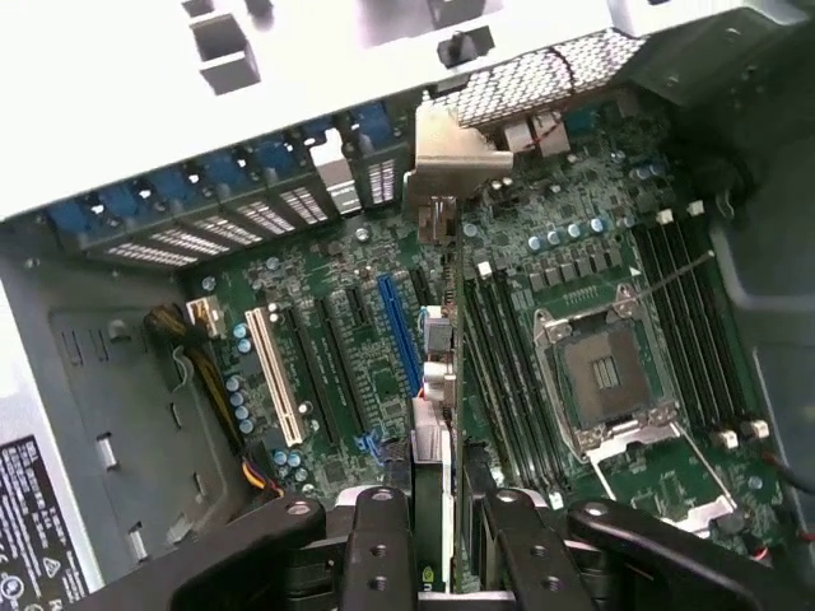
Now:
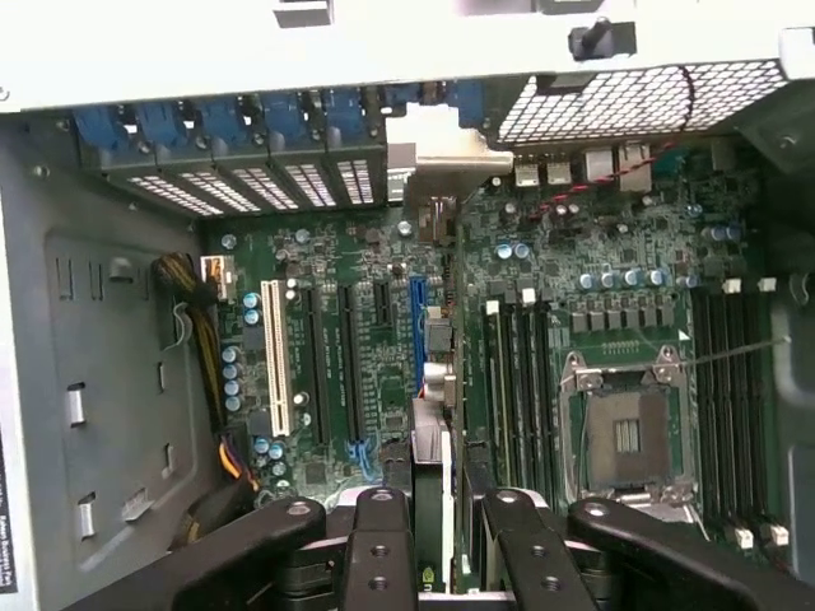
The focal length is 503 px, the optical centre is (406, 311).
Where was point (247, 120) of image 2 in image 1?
[194, 178]
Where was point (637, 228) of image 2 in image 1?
[570, 185]
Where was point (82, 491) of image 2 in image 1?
[129, 522]
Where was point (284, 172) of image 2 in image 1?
[238, 213]
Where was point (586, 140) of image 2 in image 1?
[501, 119]
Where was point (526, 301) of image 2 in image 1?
[484, 273]
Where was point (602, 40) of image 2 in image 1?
[464, 46]
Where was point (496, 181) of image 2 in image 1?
hidden
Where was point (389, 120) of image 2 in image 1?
[312, 149]
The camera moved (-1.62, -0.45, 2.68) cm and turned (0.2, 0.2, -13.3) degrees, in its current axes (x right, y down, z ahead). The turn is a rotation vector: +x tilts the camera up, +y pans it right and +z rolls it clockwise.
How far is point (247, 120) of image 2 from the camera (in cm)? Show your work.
In image 1: (194, 178)
Lens distortion: small
Corrected for the turn = (194, 178) rotated by (-0.2, -0.2, 13.3) degrees = (228, 134)
Parallax in x = 228 - 247 = -19 px
Pixels from centre = 228 - 406 = -178 px
Depth = (focal length * move right - pixels from centre * move ahead) / parallax = (503 * (-1.62) - (-178) * 2.68) / (-19) = (-814.86 - (-477.04)) / (-19) = -337.82 / (-19) = 17.8 cm
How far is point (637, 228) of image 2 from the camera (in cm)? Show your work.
In image 1: (570, 185)
Lens distortion: small
Corrected for the turn = (570, 185) rotated by (-0.2, -0.2, 13.3) degrees = (592, 228)
Parallax in x = 592 - 637 = -45 px
Pixels from centre = 592 - 406 = 186 px
Depth = (focal length * move right - pixels from centre * move ahead) / parallax = (503 * (-1.62) - 186 * 2.68) / (-45) = (-814.86 - 498.48) / (-45) = -1313.34 / (-45) = 29.2 cm
